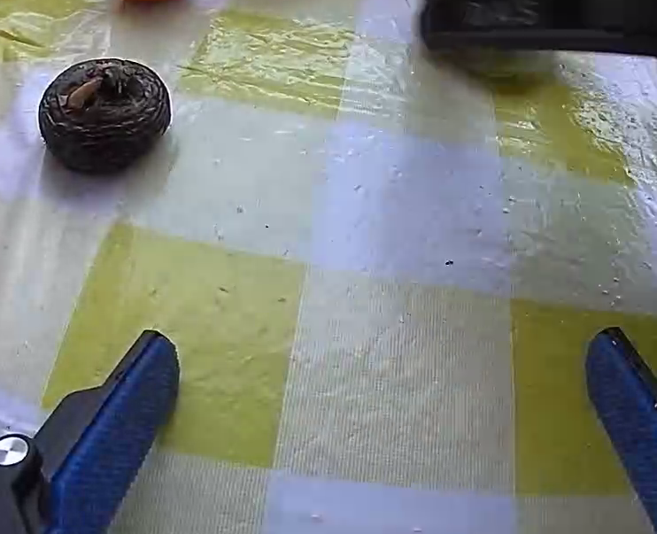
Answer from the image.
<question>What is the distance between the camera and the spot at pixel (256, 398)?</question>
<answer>5.0 inches</answer>
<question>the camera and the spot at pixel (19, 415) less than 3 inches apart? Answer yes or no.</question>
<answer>No</answer>
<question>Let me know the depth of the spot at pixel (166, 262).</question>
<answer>5.6 inches</answer>
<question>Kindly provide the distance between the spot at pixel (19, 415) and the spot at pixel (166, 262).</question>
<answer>2.2 inches</answer>
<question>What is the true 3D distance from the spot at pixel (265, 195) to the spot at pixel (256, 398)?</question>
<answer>2.4 inches</answer>
